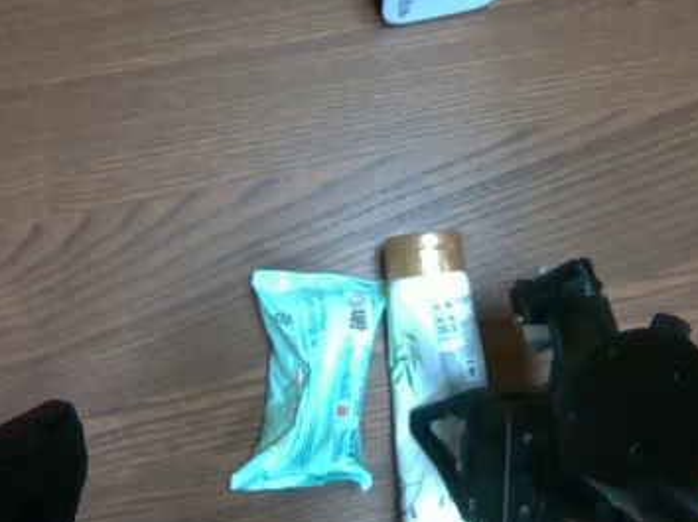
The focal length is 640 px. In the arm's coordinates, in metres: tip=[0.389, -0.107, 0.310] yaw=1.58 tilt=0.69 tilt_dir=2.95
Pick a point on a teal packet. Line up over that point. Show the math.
Teal packet: at (320, 308)
Where the gripper would land: (325, 378)
Gap right in the picture ≈ -0.005 m
Gap up in the picture ≈ 0.041 m
Picture right, in the arm's axes = (cos(yaw), sin(yaw)) = (cos(1.58), sin(1.58)) = (-0.009, 1.000)
Picture up, in the arm's axes = (-sin(yaw), cos(yaw)) = (-1.000, -0.009)
Move = gap right × picture right + gap up × picture up = -0.005 × (-0.009, 1.000) + 0.041 × (-1.000, -0.009) = (-0.041, -0.005) m
Target = tip + move = (0.389, -0.107) + (-0.041, -0.005) = (0.348, -0.112) m
Length of the move = √((-0.041)² + (-0.005)²) = 0.041 m
Lined up to begin with (within 0.02 m)? 0.041 ≥ 0.02, so no
